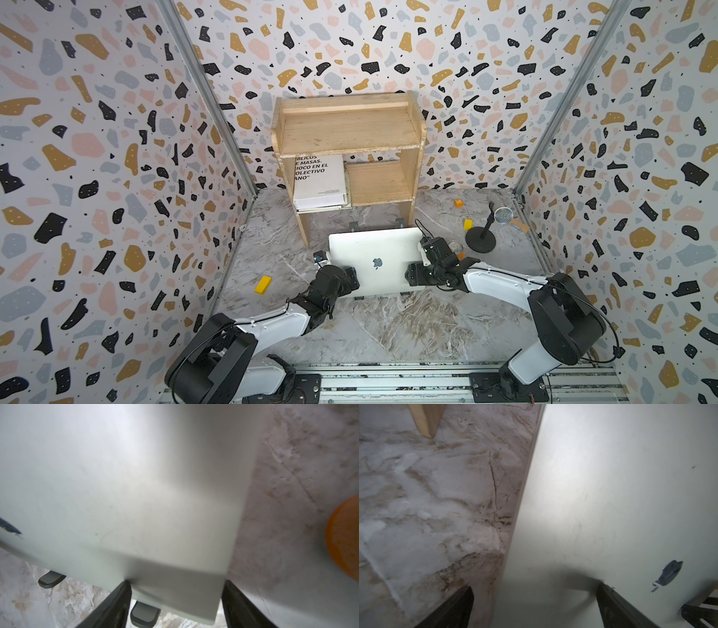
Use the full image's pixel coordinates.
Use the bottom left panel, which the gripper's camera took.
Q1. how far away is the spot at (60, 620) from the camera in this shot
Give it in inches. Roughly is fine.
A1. 8 in or so.

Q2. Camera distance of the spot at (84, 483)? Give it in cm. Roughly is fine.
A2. Maybe 5 cm.

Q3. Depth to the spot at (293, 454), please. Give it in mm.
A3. It's 111 mm away.

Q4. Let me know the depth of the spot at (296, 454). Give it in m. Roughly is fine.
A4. Depth: 0.11 m.

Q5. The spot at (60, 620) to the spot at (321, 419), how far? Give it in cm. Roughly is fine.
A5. Around 39 cm.

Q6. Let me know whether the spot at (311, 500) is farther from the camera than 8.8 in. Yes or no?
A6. No

